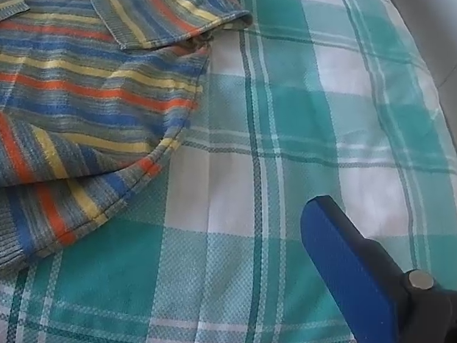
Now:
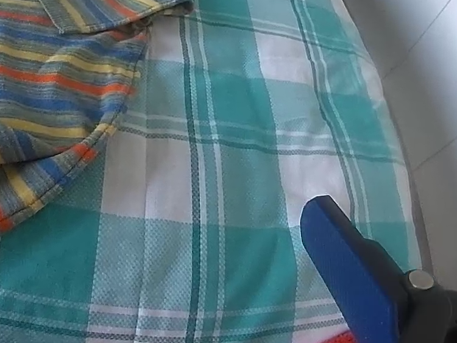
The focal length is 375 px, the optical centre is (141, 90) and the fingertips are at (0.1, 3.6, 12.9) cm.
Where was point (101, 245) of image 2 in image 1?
[164, 259]
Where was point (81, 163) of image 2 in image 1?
[145, 178]
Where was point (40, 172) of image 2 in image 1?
[104, 187]
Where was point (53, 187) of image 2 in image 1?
[118, 202]
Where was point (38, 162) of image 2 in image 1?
[102, 176]
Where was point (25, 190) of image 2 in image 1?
[89, 204]
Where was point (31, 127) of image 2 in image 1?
[96, 142]
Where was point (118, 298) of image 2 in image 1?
[178, 311]
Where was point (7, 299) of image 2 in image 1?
[67, 311]
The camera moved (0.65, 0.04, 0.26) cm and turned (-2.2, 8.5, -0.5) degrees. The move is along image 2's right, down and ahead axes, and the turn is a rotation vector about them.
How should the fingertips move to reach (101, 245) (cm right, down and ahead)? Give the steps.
Same point in image 1: (164, 259)
Lens distortion: too large to triangulate
Depth by eye ≈ 26.5 cm
Right of the camera ≈ -3.0 cm
Down from the camera ≈ 11.7 cm
Offset = (right, down, depth) - fingertips = (-3.0, 11.7, 26.5) - (0.1, 3.6, 12.9) = (-3.1, 8.1, 13.6) cm
Between the fingers? no
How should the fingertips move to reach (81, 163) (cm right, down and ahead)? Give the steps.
Same point in image 1: (145, 178)
Lens distortion: small
Without the rotation = (145, 178) rotated by (2.2, -8.5, 0.5) degrees = (89, 163)
Parallax in x = 89 - 81 = 8 px, too small to triangulate
Depth by eye ≈ 27.9 cm
Right of the camera = (x - centre x) * depth / focal length = (81 - 141) * 27.9 / 375 = -4.5 cm
Down from the camera = (y - centre y) * depth / focal length = (163 - 90) * 27.9 / 375 = 5.4 cm
Offset = (right, down, depth) - fingertips = (-4.5, 5.4, 27.9) - (0.1, 3.6, 12.9) = (-4.6, 1.8, 15.0) cm
Between the fingers? no
